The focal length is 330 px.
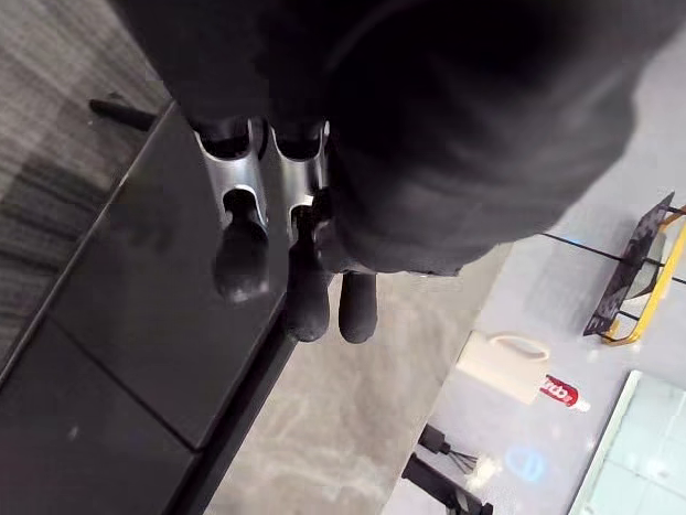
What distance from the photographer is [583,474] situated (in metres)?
0.594

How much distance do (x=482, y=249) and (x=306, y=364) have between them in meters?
0.278

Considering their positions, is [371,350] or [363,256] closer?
[363,256]

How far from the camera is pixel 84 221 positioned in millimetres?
712

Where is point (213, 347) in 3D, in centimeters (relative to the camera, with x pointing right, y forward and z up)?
(-13.9, 35.8, -9.8)

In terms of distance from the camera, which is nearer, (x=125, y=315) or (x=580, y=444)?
(x=125, y=315)

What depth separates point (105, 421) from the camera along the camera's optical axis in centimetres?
37.0

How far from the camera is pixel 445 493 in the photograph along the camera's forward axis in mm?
572

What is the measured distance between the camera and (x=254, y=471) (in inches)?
12.07

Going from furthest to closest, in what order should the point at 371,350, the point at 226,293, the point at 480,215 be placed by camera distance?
the point at 371,350 → the point at 226,293 → the point at 480,215

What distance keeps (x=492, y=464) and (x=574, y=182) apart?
75.7 centimetres

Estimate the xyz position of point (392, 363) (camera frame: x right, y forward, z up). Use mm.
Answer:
(45, 302, -98)

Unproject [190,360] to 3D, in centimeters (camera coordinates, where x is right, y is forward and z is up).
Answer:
(-16.6, 36.2, -11.2)

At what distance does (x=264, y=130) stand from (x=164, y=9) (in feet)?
0.205

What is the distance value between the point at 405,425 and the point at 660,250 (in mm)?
603

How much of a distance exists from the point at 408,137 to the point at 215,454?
1.207ft

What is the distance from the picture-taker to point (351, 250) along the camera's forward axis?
0.083 meters

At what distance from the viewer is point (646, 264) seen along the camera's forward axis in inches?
22.63

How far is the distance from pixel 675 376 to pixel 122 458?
35.04 inches

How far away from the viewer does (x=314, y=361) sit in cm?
32.3

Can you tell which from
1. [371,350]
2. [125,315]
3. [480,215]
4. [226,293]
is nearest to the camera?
[480,215]

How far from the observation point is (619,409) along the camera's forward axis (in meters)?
0.607
